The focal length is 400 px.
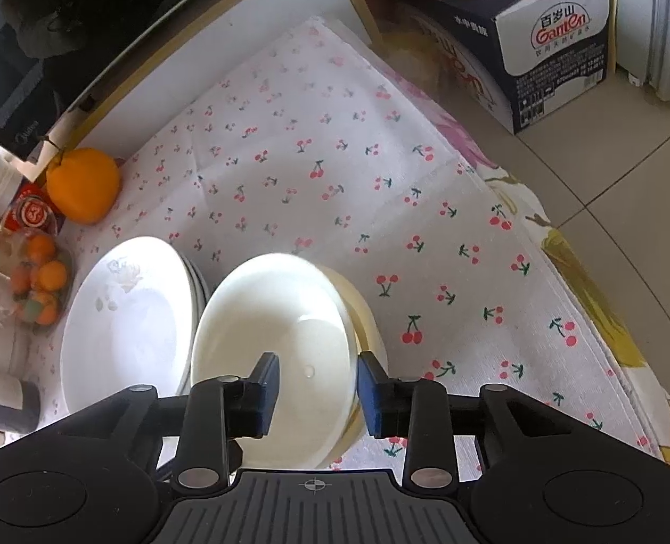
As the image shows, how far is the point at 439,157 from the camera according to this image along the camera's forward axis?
25.6cm

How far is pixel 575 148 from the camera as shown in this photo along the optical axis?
0.523 metres

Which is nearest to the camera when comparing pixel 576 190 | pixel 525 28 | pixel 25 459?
pixel 25 459

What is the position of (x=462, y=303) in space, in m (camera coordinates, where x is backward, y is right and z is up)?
(-0.217, 0.072, -0.018)

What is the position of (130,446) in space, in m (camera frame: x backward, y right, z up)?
(-0.060, -0.037, -0.032)

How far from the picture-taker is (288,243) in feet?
0.944

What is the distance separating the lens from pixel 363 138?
0.965ft

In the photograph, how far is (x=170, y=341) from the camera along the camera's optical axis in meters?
0.275

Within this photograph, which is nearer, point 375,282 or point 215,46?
point 375,282

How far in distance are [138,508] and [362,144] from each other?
28.3cm

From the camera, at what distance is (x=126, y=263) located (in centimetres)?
31.0

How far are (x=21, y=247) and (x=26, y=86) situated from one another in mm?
186

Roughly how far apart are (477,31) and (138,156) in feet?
1.554

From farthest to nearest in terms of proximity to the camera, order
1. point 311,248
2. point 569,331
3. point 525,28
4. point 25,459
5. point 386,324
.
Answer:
1. point 525,28
2. point 311,248
3. point 386,324
4. point 569,331
5. point 25,459

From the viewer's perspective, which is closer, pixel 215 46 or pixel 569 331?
pixel 569 331

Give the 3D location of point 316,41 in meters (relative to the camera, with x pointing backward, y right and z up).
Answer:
(-0.372, -0.018, 0.244)

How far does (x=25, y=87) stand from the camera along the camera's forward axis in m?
0.300

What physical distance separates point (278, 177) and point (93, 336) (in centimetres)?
21.8

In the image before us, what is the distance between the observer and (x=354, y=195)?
0.912 feet

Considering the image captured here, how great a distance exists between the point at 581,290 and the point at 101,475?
22.5 cm

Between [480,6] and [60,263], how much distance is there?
0.613 meters

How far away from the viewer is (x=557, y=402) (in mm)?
174

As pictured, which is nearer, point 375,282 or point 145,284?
point 375,282
